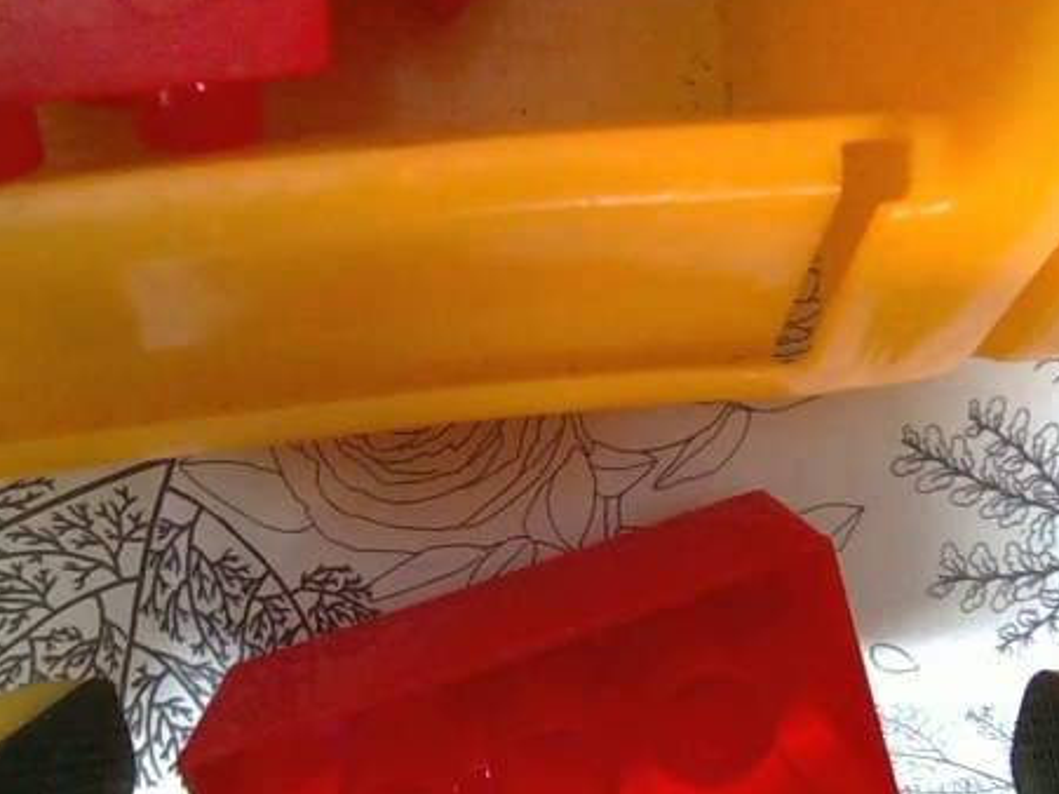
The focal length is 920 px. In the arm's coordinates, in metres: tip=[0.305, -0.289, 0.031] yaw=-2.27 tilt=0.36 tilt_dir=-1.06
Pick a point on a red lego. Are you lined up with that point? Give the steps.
Red lego: at (574, 745)
Where the gripper would land: (570, 719)
Error right in the picture ~ 0.000 m
Error up in the picture ~ 0.000 m
Picture right, in the arm's axes = (cos(yaw), sin(yaw)) = (cos(-2.27), sin(-2.27)) = (-0.644, -0.765)
Picture up, in the arm's axes = (-sin(yaw), cos(yaw)) = (0.765, -0.644)
Move = error right * picture right + error up * picture up = 0.000 * (-0.644, -0.765) + 0.000 * (0.765, -0.644) = (0.000, 0.000) m
New position = tip + move = (0.305, -0.289) + (0.000, 0.000) = (0.305, -0.289) m
Distance to move = sqrt(0.000**2 + 0.000**2) = 0.000 m
Lined up (within 0.02 m)? 0.000 < 0.02, so yes
